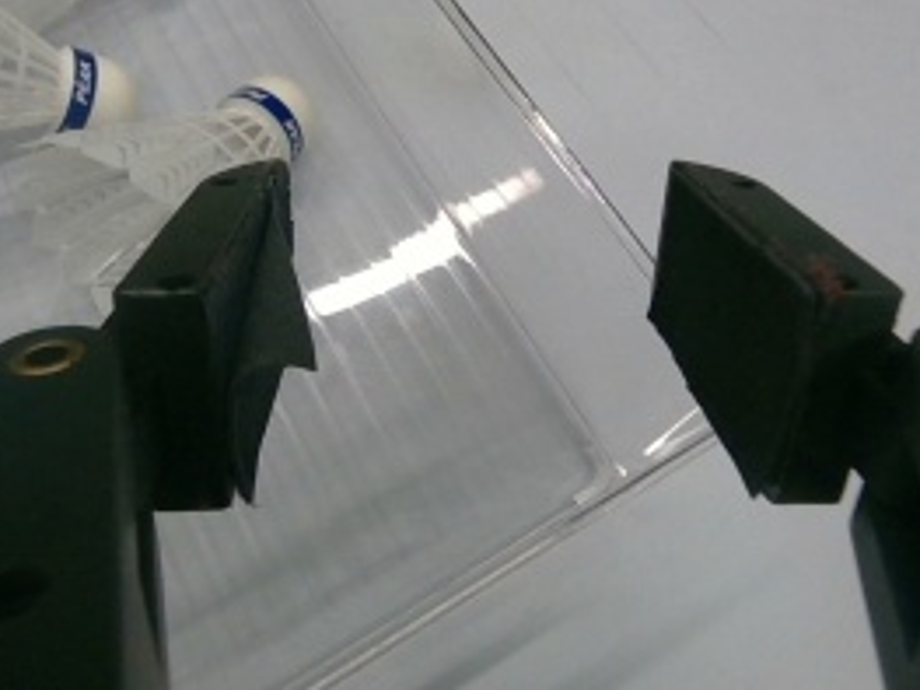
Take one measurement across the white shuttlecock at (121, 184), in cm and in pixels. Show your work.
Actual size ≈ 7.5 cm
Endpoints: (44, 244), (264, 77)
Size in the image = √((264 - 44)² + (244 - 77)²) = 276 px
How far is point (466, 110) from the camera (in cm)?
25.3
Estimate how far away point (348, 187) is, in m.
0.24
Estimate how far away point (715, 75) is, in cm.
27.0
